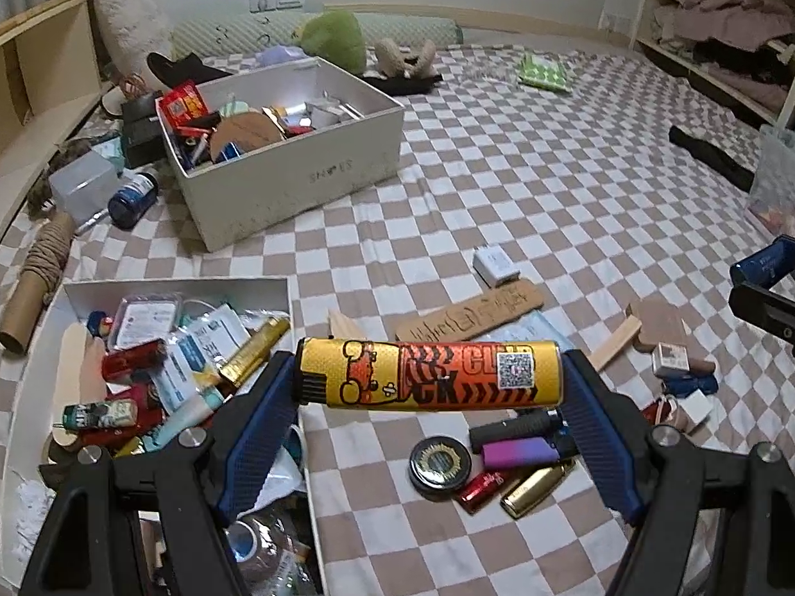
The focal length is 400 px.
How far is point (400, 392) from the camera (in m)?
0.103
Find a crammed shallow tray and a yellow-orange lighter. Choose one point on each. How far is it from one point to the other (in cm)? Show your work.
Crammed shallow tray: pixel (185, 291), depth ≈ 33.4 cm
Yellow-orange lighter: pixel (429, 374), depth ≈ 10.5 cm
Offset across the image ≈ 23.6 cm
Depth offset = 33.4 - 10.5 = 22.9 cm
Straight-line distance = √(offset across the image² + depth offset²) = √(23.6² + 22.9²) = 32.9 cm
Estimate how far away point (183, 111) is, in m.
0.485
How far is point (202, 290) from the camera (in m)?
0.341
